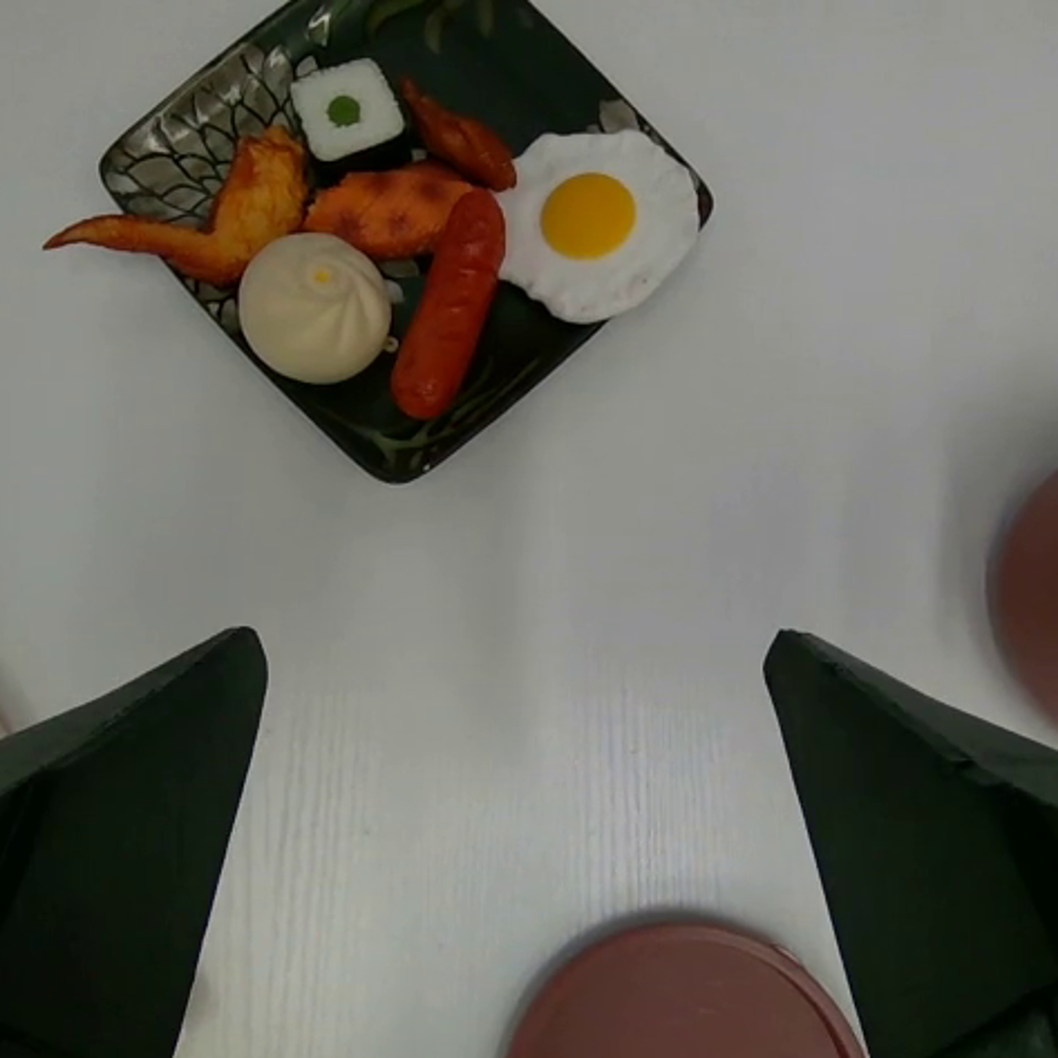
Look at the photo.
- gripper aperture needed for the red sausage near (437, 347)?
A. 10.1 cm
B. 2.6 cm
C. 19.7 cm
D. 5.2 cm
- B. 2.6 cm
- How long is the red sausage near (437, 347) from one end to the other?
A. 1.5 cm
B. 2.8 cm
C. 5.1 cm
D. 9.6 cm
- D. 9.6 cm
- How far from the camera would you say the fried egg near (602, 206) is?
A. 68.5 cm
B. 36.2 cm
C. 19.1 cm
- B. 36.2 cm
